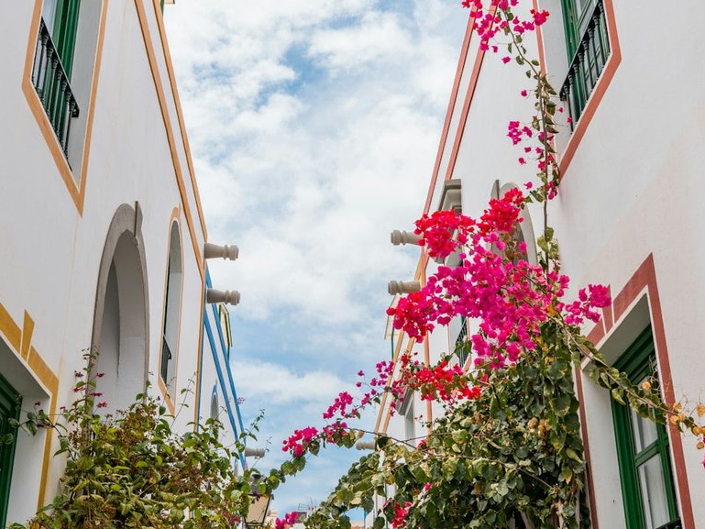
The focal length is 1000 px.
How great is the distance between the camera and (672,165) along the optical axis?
4.36 m

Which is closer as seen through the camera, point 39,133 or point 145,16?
point 39,133

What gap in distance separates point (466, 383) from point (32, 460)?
2657mm

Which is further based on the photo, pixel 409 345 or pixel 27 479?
pixel 409 345

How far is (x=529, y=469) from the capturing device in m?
5.55

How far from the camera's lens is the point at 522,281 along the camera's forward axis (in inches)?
194

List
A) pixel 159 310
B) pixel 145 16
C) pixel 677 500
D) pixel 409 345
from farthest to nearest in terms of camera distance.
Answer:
pixel 409 345 > pixel 159 310 > pixel 145 16 > pixel 677 500

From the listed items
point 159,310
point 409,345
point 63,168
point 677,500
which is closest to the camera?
point 677,500

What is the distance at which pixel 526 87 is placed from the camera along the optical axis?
718 cm

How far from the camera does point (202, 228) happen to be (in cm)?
1343

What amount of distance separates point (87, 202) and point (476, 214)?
410 cm

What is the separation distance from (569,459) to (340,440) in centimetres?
130

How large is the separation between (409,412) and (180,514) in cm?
1010

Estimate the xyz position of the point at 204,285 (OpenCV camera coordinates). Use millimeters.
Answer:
(-2105, 294, 14183)

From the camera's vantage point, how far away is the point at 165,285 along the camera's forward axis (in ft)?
33.7

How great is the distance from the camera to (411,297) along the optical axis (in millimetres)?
4891

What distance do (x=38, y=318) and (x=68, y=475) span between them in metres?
0.96

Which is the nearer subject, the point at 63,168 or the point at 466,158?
the point at 63,168

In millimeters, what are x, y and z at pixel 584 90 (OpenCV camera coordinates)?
(1391, -1049, 5983)

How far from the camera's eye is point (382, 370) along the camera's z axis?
644 centimetres

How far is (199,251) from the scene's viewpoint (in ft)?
43.5

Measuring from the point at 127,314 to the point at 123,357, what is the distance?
419 millimetres

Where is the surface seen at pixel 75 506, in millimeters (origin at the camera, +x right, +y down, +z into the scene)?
(-1508, 1312, 5472)
